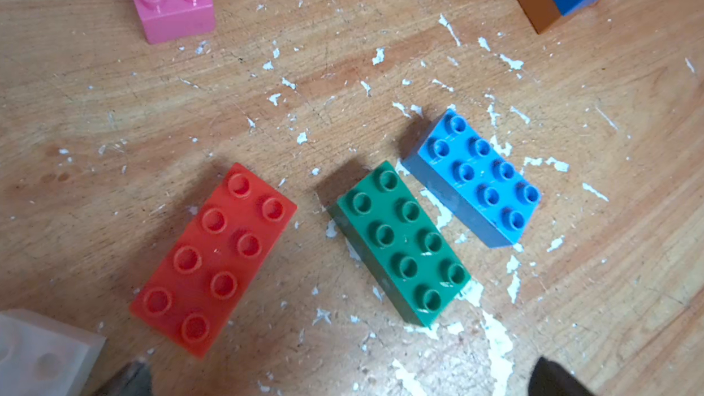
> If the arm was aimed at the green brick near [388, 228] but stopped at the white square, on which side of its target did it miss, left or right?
Left.
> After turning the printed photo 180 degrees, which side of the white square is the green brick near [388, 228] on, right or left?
Left.
